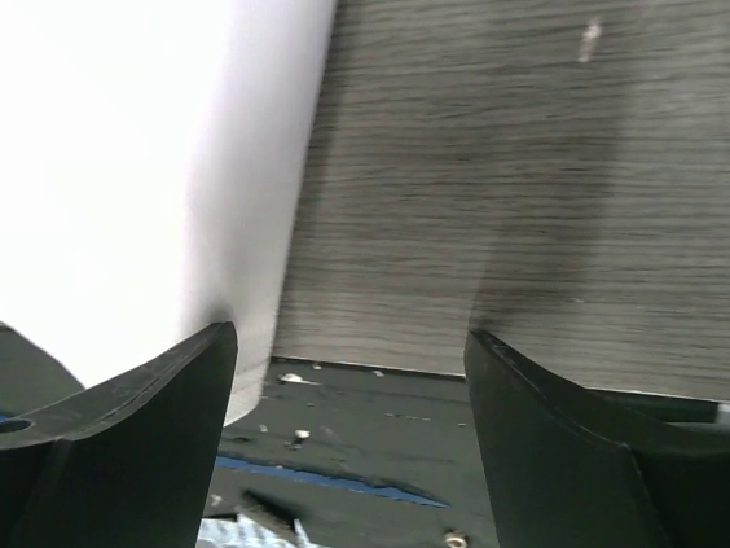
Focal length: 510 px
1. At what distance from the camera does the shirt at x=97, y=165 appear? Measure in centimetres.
15.0 centimetres.
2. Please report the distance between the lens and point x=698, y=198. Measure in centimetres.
11.5 centimetres.
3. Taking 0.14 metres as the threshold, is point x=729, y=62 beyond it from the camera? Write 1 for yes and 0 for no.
0
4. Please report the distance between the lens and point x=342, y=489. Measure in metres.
0.202 metres.
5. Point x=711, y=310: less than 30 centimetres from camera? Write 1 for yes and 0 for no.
1
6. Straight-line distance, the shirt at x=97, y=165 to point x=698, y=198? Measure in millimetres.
160 millimetres.
